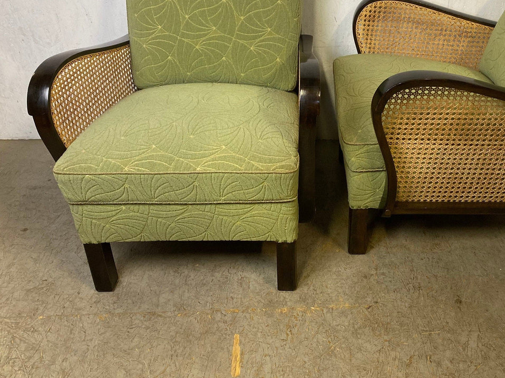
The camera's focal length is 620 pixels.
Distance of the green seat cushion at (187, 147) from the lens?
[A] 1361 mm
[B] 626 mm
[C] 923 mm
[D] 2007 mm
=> A
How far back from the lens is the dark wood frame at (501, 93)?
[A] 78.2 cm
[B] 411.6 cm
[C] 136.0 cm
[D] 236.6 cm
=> C
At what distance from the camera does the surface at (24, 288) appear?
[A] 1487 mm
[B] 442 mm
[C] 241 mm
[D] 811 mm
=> A
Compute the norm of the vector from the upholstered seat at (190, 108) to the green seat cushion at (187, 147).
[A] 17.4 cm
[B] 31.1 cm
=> A
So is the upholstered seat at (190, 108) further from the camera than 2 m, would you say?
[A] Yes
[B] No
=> B
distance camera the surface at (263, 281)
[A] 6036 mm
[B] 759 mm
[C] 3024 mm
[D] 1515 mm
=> D
